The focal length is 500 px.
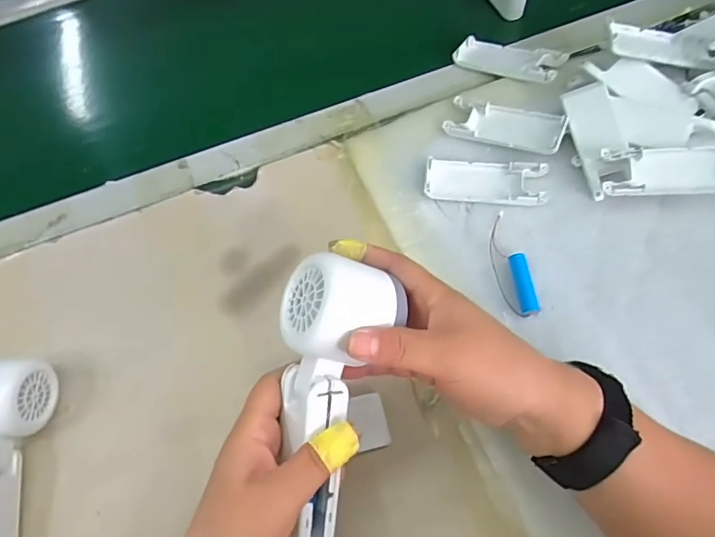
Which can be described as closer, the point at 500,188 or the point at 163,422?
the point at 163,422

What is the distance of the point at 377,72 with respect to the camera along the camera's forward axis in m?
0.68

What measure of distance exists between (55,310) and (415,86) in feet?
1.30

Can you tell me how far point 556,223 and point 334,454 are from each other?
280mm

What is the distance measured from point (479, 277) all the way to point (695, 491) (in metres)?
0.20

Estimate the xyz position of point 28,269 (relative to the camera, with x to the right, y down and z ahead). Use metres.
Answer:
(-0.301, 0.001, 0.459)

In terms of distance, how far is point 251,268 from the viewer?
0.45 metres

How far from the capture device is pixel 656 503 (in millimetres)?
296

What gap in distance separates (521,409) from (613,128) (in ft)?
0.91

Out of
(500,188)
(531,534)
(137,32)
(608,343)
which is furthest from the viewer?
(137,32)

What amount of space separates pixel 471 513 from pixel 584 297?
18.7cm

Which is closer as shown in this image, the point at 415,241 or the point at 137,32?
the point at 415,241

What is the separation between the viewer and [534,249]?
1.381 ft

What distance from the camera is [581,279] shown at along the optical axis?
408 millimetres

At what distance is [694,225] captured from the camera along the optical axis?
1.299ft

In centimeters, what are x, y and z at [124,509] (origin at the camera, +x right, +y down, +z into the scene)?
(-17.3, 17.9, 37.3)

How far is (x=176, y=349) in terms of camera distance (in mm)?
417

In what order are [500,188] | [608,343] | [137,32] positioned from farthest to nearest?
[137,32] > [500,188] > [608,343]

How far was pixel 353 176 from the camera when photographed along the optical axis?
46.8cm

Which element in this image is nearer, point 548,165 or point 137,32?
point 548,165

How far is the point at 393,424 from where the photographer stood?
0.38 meters

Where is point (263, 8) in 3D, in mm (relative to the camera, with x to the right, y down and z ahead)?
(-123, -340, 658)

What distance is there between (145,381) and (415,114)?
33.7cm
